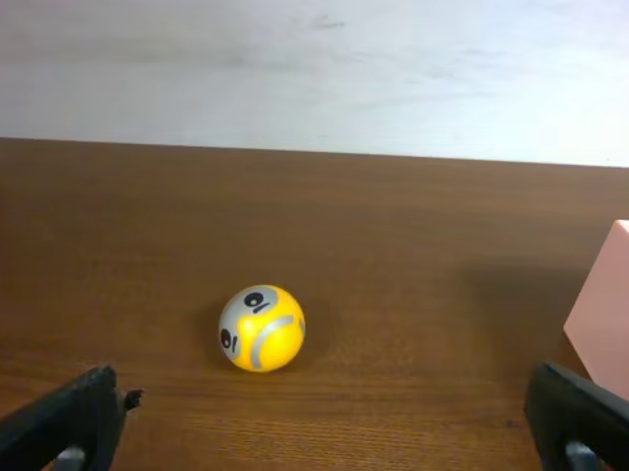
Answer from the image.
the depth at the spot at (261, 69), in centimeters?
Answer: 56.9 cm
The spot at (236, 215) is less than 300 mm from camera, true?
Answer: no
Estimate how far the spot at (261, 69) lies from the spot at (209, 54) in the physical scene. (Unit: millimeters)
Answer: 71 mm
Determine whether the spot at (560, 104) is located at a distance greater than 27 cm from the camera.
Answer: yes
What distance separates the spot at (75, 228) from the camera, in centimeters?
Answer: 45.0 cm
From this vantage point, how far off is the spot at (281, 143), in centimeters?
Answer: 62.1 cm
